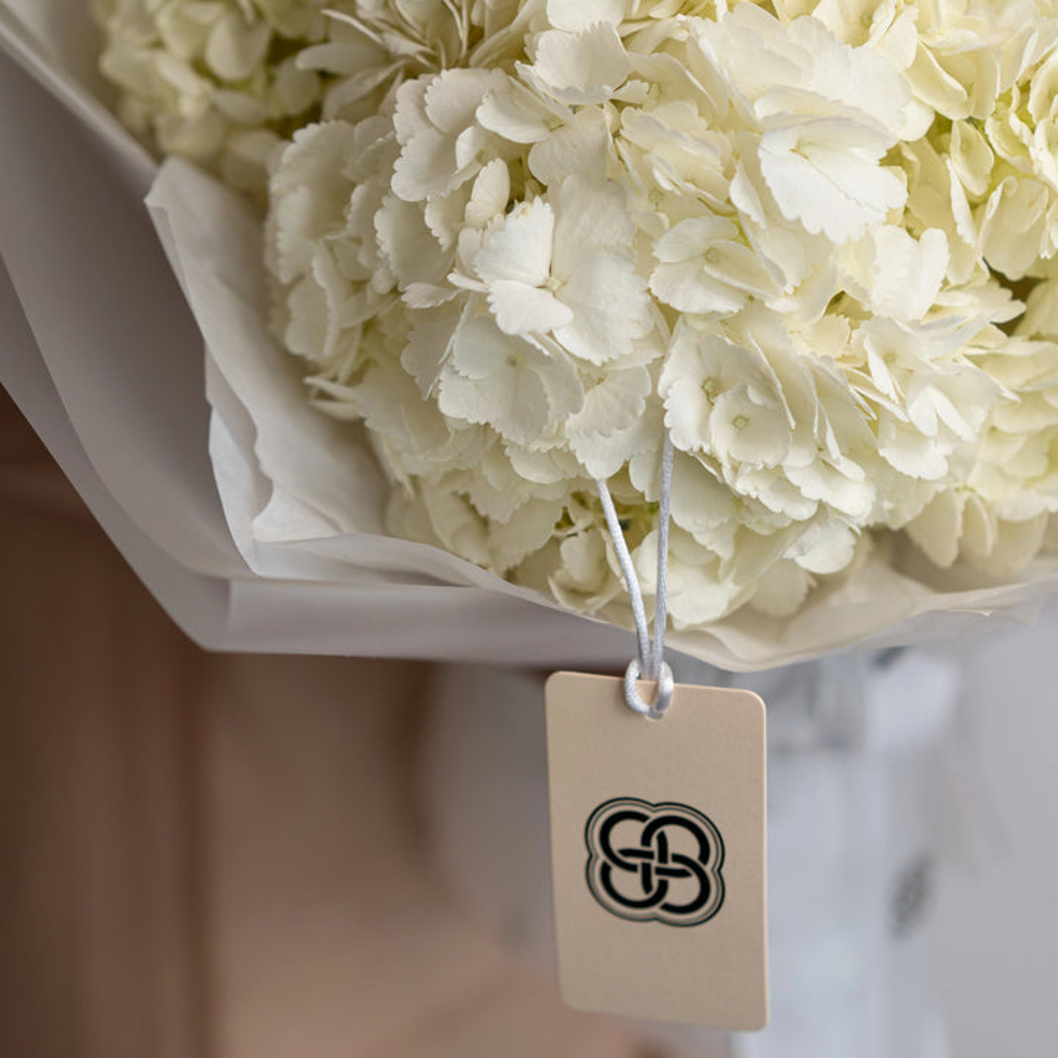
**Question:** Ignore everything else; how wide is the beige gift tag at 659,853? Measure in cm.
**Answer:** 5.2 cm

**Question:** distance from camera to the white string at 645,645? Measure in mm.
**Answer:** 465 mm

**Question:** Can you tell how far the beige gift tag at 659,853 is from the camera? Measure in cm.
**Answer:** 48.1 cm

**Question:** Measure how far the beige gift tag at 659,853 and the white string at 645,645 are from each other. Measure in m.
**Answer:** 0.055 m

